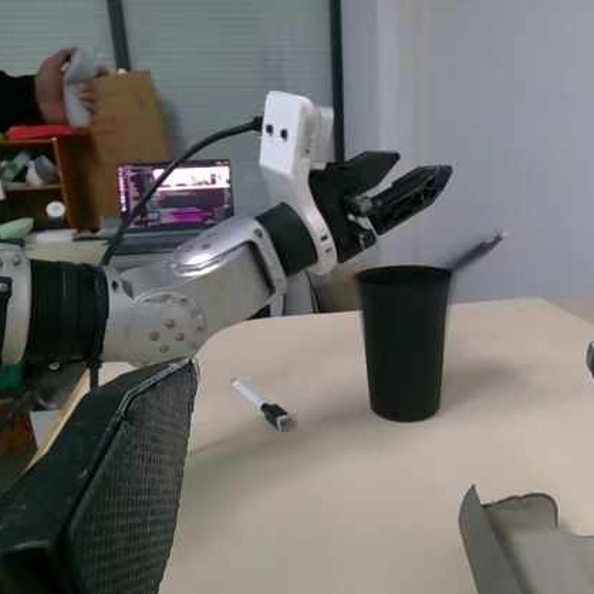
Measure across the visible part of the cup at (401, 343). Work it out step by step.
Real span: about 6.3 cm
Opposite edges: (364, 343), (444, 343)
Span in the image = 444 - 364 = 80 px
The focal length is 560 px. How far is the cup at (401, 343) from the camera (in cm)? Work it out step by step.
Distance from the camera = focal length * real span / span in the image = 560 * 6.3 / 80 = 44.1 cm
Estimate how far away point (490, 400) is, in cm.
49.1
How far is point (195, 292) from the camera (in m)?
0.343
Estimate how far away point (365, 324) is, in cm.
45.1
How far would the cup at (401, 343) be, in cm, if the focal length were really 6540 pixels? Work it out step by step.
Distance from the camera = focal length * real span / span in the image = 6540 * 6.3 / 80 = 515.0 cm
